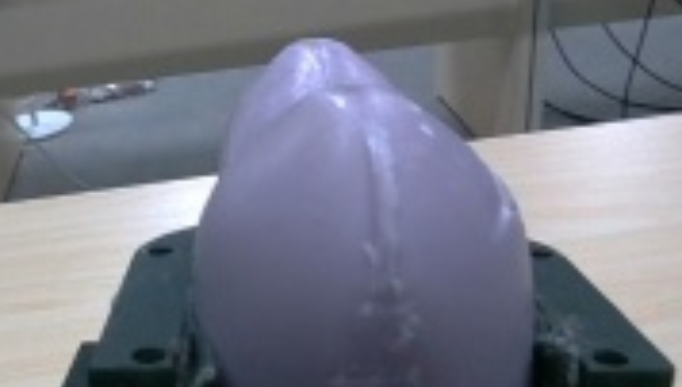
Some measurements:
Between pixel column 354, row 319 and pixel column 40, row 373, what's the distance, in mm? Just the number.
279

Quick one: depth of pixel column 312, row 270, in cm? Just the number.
7.4

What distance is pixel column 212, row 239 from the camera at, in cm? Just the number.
8.2

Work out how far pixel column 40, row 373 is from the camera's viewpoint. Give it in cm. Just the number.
31.7

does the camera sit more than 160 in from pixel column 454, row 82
No

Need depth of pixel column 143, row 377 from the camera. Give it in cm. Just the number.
7.3

